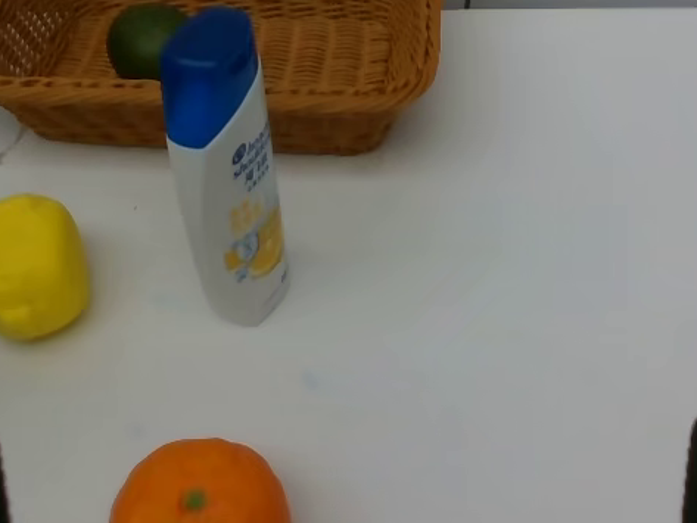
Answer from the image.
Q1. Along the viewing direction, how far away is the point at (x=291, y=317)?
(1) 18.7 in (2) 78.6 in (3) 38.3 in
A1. 1

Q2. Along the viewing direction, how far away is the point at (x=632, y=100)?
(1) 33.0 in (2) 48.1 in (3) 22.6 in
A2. 3

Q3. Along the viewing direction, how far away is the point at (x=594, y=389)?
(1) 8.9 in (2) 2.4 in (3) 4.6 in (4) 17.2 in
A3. 4

